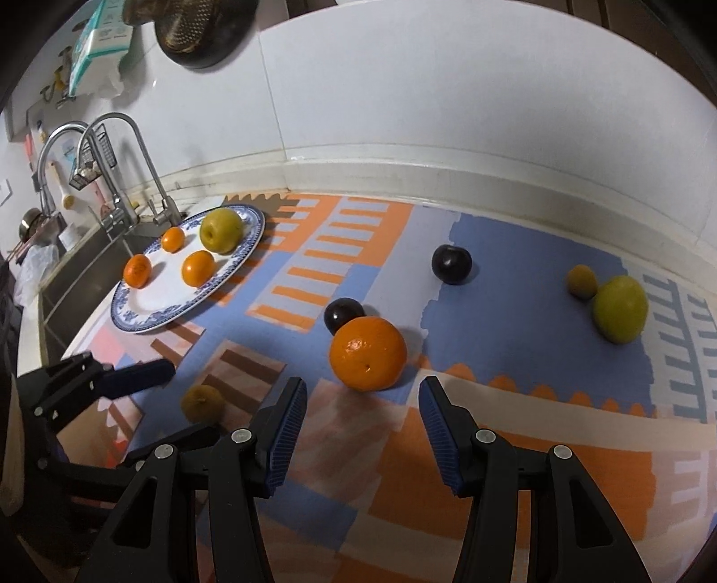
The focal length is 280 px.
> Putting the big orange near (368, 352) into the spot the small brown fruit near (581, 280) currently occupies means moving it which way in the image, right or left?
Right
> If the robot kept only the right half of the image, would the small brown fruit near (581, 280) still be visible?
Yes
